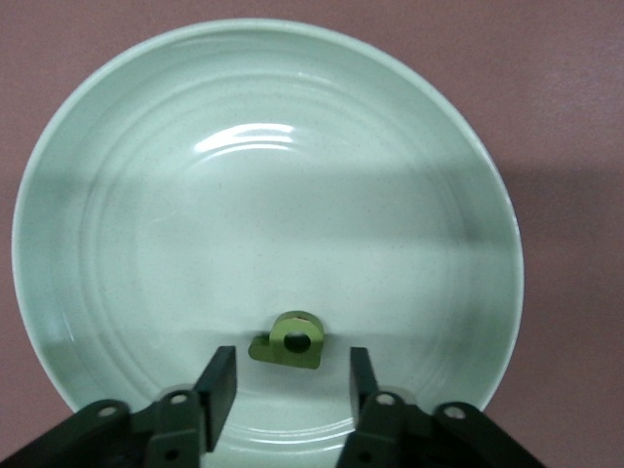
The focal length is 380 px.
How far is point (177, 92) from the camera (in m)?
0.146
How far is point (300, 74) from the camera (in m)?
0.139
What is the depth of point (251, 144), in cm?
15.3
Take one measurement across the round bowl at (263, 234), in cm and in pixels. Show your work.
True size ~ 19.1 cm
Edges: (13, 243), (519, 243)
Size in the image = 519 - 13 = 506 px
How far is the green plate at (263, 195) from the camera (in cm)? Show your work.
True size ~ 19.1 cm
Edges: (12, 243), (521, 243)
Size in the image = 521 - 12 = 509 px
Depth = focal length * true size / size in the image = 380 * 19.1 / 509 = 14.3 cm
